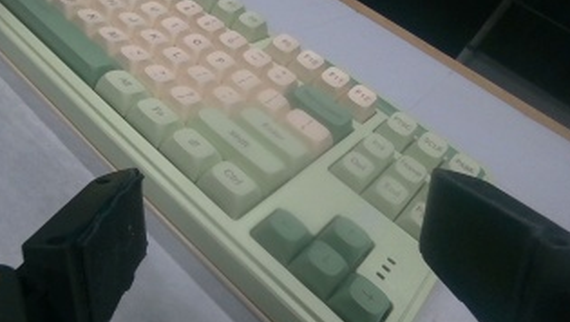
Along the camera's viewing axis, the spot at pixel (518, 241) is 7.5 cm out.
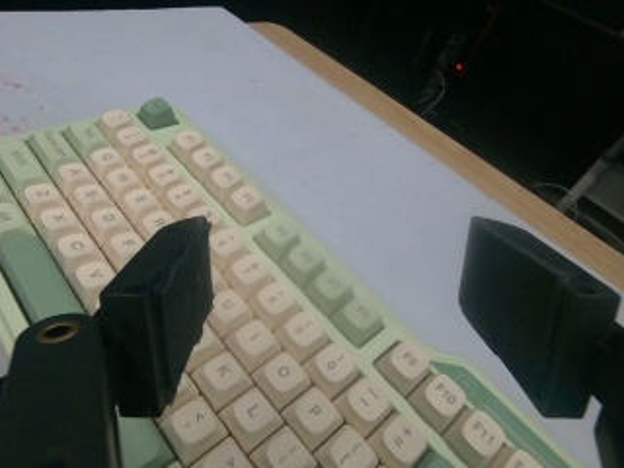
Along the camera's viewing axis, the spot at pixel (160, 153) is 23.4 cm out.
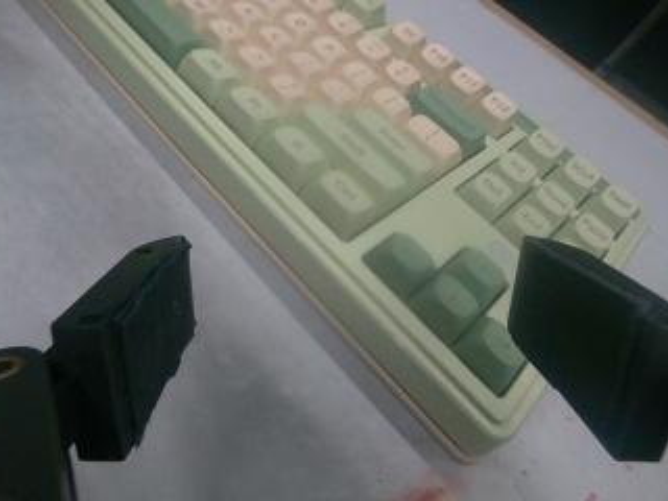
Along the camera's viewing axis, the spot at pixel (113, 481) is 10.4 cm out.
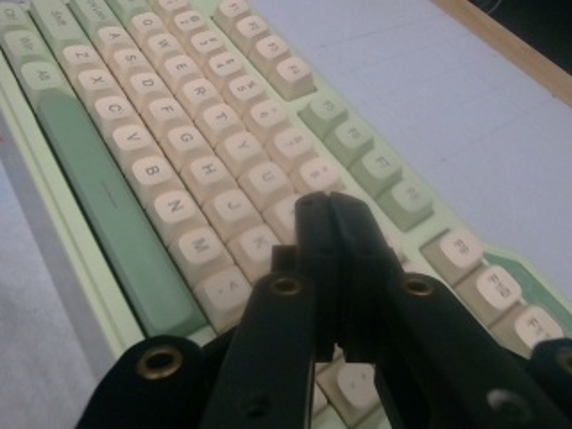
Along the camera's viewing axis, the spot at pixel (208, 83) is 18.1 cm out.
